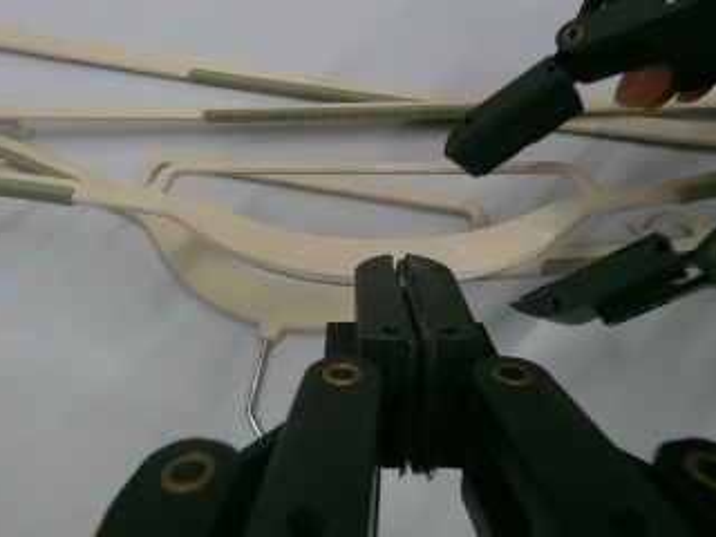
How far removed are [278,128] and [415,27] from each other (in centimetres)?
9.4

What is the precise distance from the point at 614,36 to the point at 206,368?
0.549 feet

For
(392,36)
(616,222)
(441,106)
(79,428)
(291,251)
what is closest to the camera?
(291,251)

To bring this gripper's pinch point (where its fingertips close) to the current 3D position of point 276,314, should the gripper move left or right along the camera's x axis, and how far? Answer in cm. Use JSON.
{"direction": "left", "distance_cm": 4.0}

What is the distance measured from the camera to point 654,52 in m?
0.13

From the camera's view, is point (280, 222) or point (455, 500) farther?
point (280, 222)

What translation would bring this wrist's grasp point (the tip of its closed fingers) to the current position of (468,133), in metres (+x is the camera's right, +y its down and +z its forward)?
(0.027, -0.049, 0.040)

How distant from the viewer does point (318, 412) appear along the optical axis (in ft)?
0.21

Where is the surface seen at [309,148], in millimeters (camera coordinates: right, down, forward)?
(-22, -55, 221)

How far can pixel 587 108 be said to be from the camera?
0.23 metres

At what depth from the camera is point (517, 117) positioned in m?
0.15

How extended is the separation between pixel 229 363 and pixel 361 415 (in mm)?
128

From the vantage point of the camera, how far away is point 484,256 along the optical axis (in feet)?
0.48

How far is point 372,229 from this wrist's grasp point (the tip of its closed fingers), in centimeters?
9.5

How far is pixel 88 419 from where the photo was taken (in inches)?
6.78

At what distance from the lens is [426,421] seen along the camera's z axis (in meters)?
0.08

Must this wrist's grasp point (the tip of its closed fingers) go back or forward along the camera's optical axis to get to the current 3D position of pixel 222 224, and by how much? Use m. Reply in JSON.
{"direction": "forward", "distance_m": 0.040}

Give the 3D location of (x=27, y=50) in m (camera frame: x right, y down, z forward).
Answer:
(-0.171, -0.113, 0.244)

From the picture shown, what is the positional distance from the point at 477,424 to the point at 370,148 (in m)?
0.17

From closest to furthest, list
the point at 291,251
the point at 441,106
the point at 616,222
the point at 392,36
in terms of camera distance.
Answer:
the point at 291,251
the point at 616,222
the point at 441,106
the point at 392,36

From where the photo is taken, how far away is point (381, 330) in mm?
81

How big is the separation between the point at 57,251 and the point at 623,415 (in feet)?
0.75

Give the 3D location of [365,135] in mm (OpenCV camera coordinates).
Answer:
(4, -62, 224)

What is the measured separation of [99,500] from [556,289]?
16.1cm

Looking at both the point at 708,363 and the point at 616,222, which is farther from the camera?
the point at 616,222

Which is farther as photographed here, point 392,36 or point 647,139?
point 392,36

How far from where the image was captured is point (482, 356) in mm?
77
